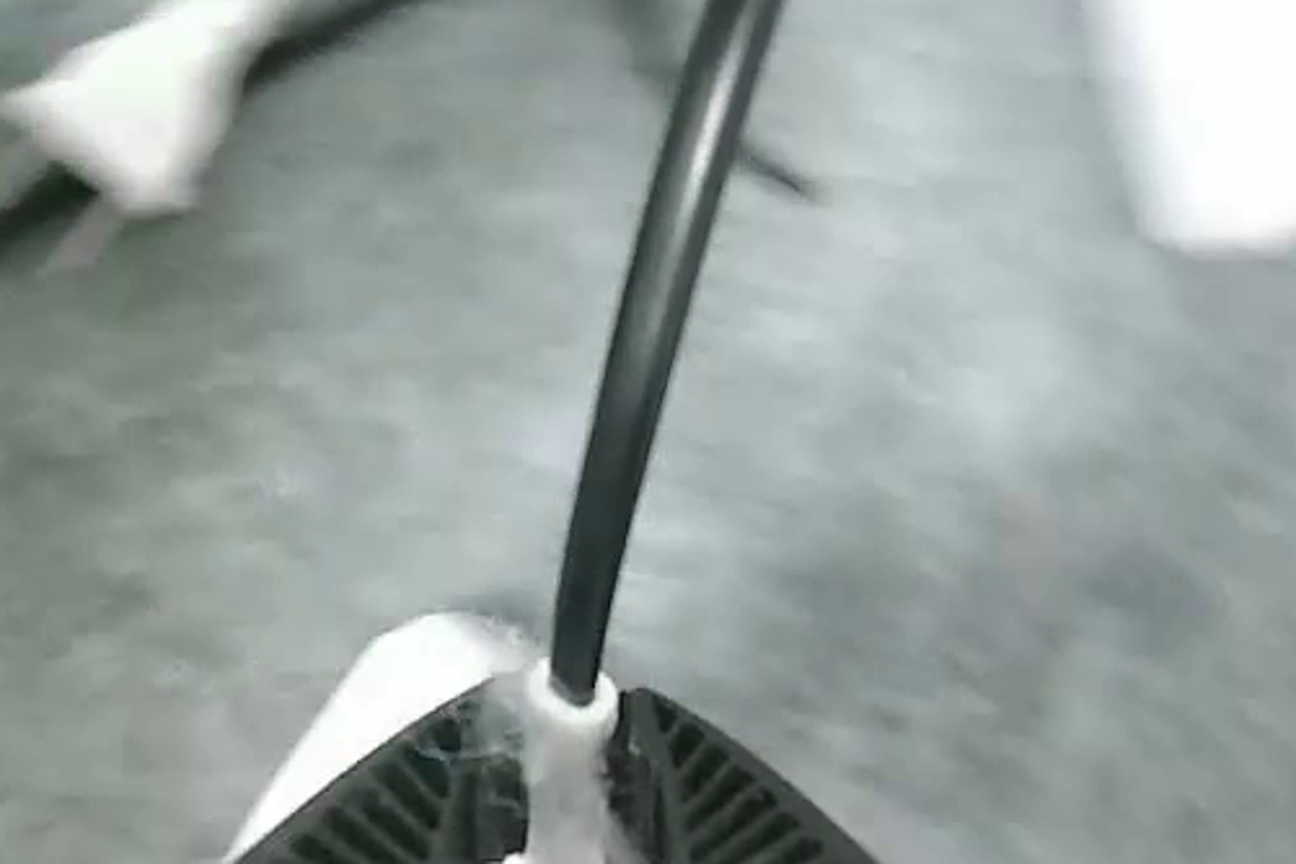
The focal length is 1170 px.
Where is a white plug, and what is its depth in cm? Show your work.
Pixel: (135, 107)
Edges: (71, 169), (286, 12)
Size in the image = √((286 − 71)² + (169 − 12)²) = 266 px
True size ≈ 4.3 cm
Depth = focal length × true size / size in the image = 1170 × 4.3 / 266 = 18.9 cm
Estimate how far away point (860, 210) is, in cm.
18.8
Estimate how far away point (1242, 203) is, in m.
0.182
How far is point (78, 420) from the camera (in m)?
0.186
